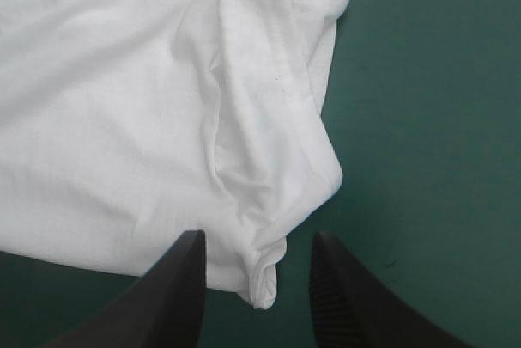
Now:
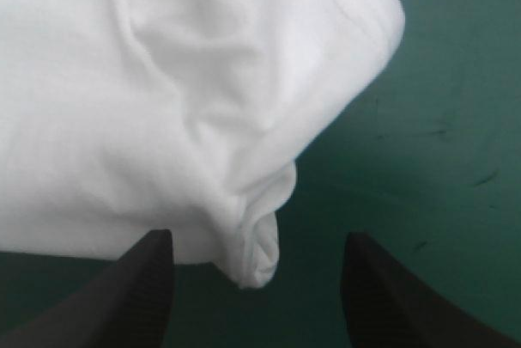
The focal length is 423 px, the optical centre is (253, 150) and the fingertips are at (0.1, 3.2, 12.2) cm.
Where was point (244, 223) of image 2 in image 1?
[259, 265]
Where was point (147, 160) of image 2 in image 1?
[218, 230]
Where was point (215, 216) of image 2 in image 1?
[245, 259]
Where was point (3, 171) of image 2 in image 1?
[149, 231]
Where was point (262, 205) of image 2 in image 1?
[268, 259]
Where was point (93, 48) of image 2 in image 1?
[197, 177]
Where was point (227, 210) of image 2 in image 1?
[251, 256]
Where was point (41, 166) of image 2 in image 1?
[168, 229]
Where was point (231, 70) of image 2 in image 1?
[258, 194]
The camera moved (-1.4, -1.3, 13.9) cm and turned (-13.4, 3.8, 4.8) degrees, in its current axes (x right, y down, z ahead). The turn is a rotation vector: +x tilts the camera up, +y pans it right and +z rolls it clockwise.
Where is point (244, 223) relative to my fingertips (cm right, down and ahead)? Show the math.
Same point in image 1: (259, 265)
Lens distortion: small
With the camera's turn undone = (259, 265) rotated by (13.4, -3.8, -4.8) degrees = (236, 164)
Parallax in y = 164 - 223 = -59 px
Pixels from centre = 164 - 150 = 14 px
Depth = (focal length · move down - pixels from centre · move ahead) / parallax = (423 · (-1.3) - 14 · 13.9) / (-59) = (-549.9 - 194.6) / (-59) = -744.5 / (-59) = 12.6 cm
Right of the camera = (x - centre x) · depth / focal length = (244 - 253) · 12.6 / 423 = -0.3 cm
Down from the camera = (y - centre y) · depth / focal length = (223 - 150) · 12.6 / 423 = 2.2 cm
From the fingertips = (right, down, depth) - fingertips = (-0.3, 2.2, 12.6) - (0.1, 3.2, 12.2) = (-0.4, -1.0, 0.4) cm
Is that point where the fingertips would close? maybe
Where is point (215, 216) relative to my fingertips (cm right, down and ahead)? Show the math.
Same point in image 1: (245, 259)
Lens distortion: small
With the camera's turn undone = (245, 259) rotated by (13.4, -3.8, -4.8) degrees = (222, 159)
Parallax in y = 159 - 216 = -57 px
Pixels from centre = 159 - 150 = 9 px
Depth = (focal length · move down - pixels from centre · move ahead) / parallax = (423 · (-1.3) - 9 · 13.9) / (-57) = (-549.9 - 125.1) / (-57) = -675 / (-57) = 11.8 cm
Right of the camera = (x - centre x) · depth / focal length = (215 - 253) · 11.8 / 423 = -1.1 cm
Down from the camera = (y - centre y) · depth / focal length = (216 - 150) · 11.8 / 423 = 1.8 cm
From the fingertips = (right, down, depth) - fingertips = (-1.1, 1.8, 11.8) - (0.1, 3.2, 12.2) = (-1.2, -1.4, -0.4) cm
Is that point where the fingertips would close? maybe
